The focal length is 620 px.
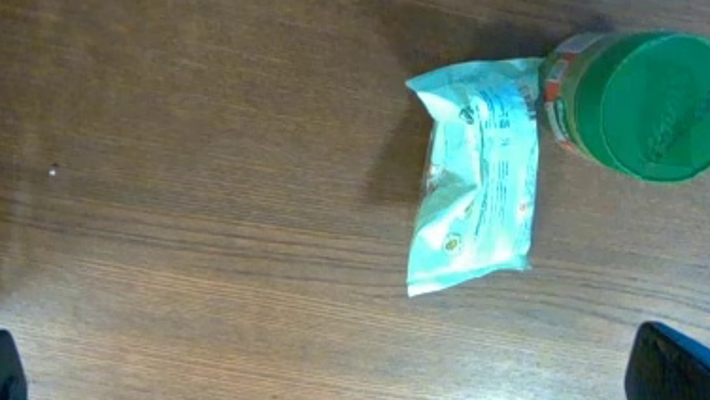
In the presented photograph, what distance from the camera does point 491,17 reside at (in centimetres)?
33.4

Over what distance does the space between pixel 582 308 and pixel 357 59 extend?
0.669 feet

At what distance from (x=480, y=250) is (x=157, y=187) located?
0.592 ft

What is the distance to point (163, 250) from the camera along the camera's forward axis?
35.3cm

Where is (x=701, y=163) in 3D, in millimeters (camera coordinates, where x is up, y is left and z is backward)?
(17, -154, -277)

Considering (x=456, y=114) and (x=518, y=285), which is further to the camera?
(x=518, y=285)

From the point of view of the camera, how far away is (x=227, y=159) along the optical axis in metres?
0.342

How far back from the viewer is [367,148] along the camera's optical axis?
34.7 centimetres

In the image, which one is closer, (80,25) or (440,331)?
(80,25)

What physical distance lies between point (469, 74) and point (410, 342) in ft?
0.550

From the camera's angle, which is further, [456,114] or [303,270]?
[303,270]

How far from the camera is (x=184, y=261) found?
35.6cm

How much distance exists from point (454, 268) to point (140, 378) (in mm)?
199

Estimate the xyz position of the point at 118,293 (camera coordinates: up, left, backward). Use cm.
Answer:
(-5.4, 13.8, -35.8)

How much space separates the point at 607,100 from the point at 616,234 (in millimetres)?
134

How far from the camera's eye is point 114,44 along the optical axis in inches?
12.62

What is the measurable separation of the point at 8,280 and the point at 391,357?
23.0 cm

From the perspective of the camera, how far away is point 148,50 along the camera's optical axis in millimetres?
323

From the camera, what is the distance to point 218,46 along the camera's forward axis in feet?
1.068

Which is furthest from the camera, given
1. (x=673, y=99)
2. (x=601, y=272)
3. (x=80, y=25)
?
(x=601, y=272)

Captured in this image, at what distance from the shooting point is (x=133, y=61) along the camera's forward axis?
0.324 metres

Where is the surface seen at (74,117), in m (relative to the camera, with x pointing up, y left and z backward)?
(0.045, 0.155, -0.329)

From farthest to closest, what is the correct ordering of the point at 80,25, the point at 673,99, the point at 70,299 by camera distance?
the point at 70,299, the point at 80,25, the point at 673,99
